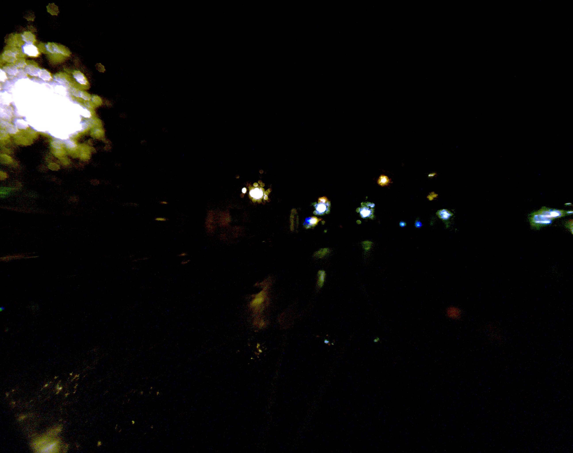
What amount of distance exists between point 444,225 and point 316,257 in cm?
3371

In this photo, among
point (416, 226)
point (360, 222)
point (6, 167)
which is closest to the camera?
point (6, 167)

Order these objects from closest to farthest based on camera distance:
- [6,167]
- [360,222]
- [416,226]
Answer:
[6,167] < [416,226] < [360,222]

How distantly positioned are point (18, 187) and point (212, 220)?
8.03 meters

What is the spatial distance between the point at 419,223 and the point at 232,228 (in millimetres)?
35551

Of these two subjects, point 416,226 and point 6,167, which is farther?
point 416,226

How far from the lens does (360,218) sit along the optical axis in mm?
50076

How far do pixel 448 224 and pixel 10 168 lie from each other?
148 feet

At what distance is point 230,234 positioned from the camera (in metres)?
14.1

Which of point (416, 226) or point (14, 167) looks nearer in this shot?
point (14, 167)

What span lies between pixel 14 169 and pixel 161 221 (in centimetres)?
478

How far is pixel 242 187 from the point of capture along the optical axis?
1525 centimetres

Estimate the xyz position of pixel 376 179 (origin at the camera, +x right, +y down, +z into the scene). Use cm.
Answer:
(1992, -1088, 4500)

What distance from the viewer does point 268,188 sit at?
18.0 meters

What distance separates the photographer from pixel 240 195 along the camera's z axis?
15051 mm

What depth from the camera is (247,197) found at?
51.6 ft

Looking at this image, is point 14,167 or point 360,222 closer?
point 14,167

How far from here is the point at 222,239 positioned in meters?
13.4

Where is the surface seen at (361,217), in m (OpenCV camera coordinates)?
(18.19, -2.63, 49.66)

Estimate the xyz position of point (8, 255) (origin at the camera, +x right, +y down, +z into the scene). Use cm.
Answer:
(-671, 65, 484)

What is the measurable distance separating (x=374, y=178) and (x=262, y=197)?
120ft

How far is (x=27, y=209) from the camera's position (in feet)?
17.6

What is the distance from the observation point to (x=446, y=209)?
110 feet
